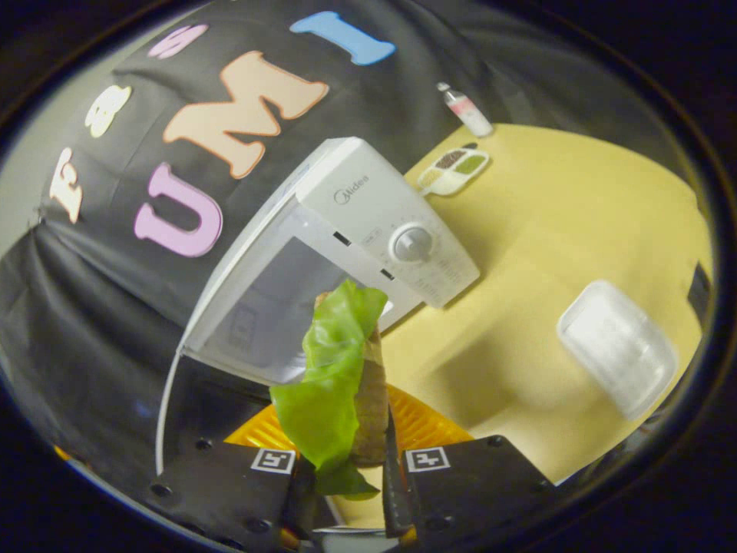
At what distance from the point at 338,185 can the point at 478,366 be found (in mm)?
270

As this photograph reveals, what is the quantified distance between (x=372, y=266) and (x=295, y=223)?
0.333 feet

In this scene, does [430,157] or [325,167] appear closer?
[325,167]

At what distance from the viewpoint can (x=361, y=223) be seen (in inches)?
8.82

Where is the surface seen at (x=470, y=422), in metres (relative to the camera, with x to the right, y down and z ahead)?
(0.121, 0.184, 0.215)

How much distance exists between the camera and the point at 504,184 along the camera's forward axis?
40.2 cm

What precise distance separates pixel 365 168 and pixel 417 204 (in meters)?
0.062

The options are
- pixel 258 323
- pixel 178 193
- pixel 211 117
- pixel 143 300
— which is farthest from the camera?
pixel 143 300

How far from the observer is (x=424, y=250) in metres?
0.247

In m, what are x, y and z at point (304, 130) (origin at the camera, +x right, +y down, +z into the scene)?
(-0.158, -0.440, 0.525)

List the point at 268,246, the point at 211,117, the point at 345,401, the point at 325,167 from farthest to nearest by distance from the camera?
the point at 211,117, the point at 268,246, the point at 325,167, the point at 345,401

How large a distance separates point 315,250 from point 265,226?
0.060 meters

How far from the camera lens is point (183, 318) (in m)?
0.701

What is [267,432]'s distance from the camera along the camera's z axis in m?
0.075

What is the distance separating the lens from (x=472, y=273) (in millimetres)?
295

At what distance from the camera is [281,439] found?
0.071m

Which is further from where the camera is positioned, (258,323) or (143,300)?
(143,300)

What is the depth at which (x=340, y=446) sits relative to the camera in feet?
0.219

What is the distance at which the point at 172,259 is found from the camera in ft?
1.929

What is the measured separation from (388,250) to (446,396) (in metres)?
0.210

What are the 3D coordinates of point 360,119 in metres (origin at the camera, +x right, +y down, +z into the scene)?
(-0.010, -0.486, 0.543)

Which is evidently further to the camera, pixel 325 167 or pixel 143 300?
pixel 143 300

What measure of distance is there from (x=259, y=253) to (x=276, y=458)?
0.741ft
